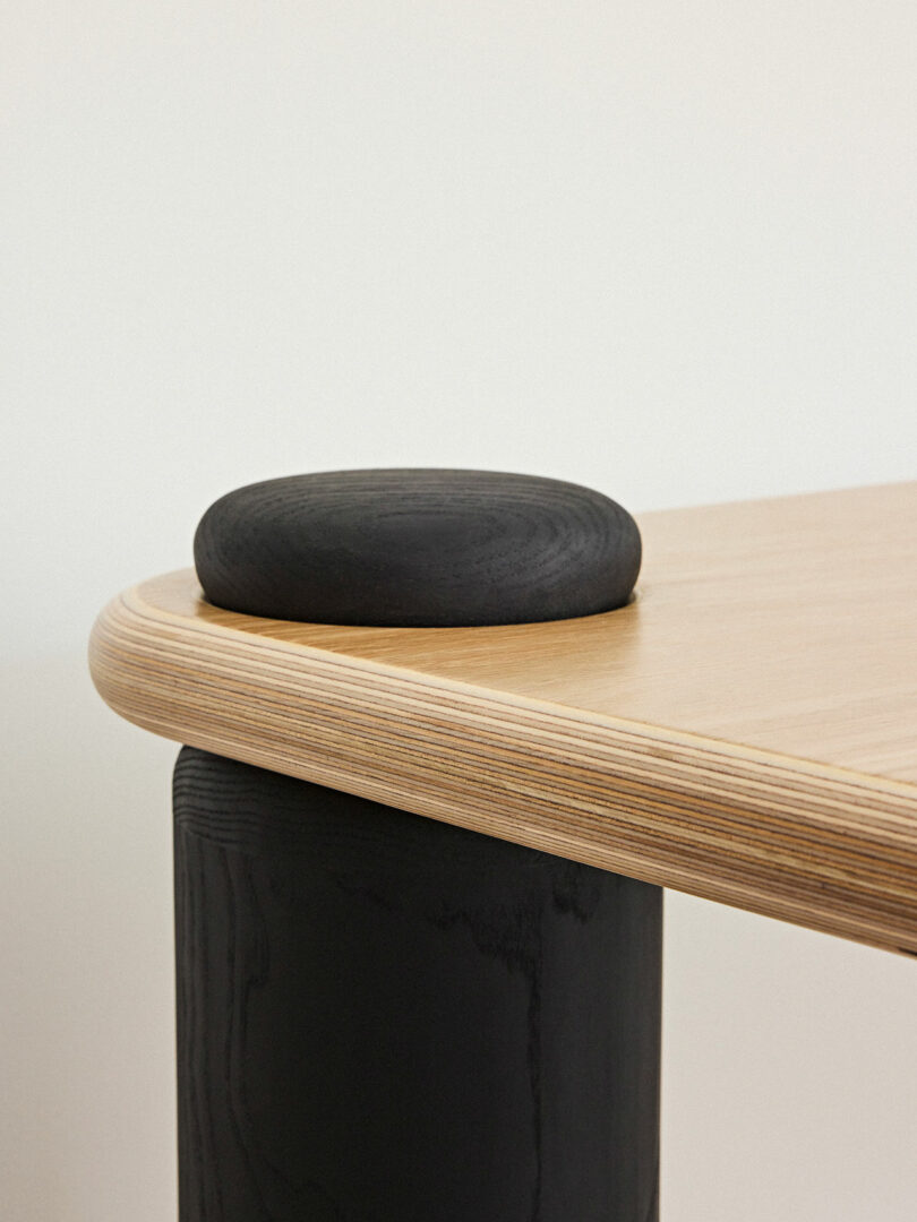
The black wooden disc at column 418, row 549 — real length? [centimetres] Reply in plain English.
Tip to tip, the black wooden disc at column 418, row 549 measures about 13.0cm.
What's the camera depth reading for the black wooden disc at column 418, row 549? [centimetres] Reply in plain English.
The range from the camera to the black wooden disc at column 418, row 549 is 66.6cm.
